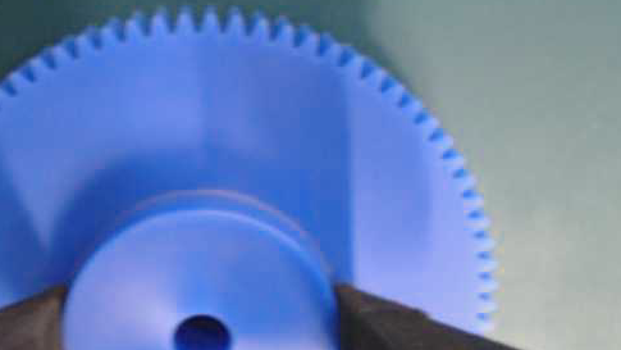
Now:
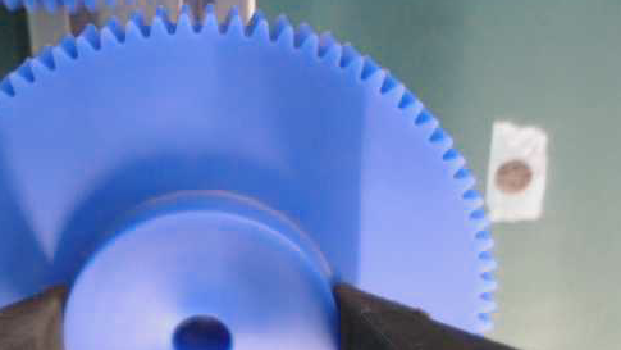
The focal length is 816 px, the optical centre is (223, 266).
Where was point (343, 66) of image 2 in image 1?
moved
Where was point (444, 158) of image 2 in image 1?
moved
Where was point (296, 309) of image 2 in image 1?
moved
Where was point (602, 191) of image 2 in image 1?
hidden
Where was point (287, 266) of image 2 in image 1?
moved
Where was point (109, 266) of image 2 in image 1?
moved
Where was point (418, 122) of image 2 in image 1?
moved
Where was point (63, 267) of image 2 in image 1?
moved
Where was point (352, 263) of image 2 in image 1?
moved
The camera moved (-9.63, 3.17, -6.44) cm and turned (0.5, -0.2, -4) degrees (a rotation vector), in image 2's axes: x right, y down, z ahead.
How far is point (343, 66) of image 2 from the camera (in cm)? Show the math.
Match in image 1: it moved, so can't triangulate
Depth ≈ 15.2 cm
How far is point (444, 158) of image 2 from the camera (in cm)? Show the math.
Match in image 1: it moved, so can't triangulate
Depth ≈ 16.0 cm
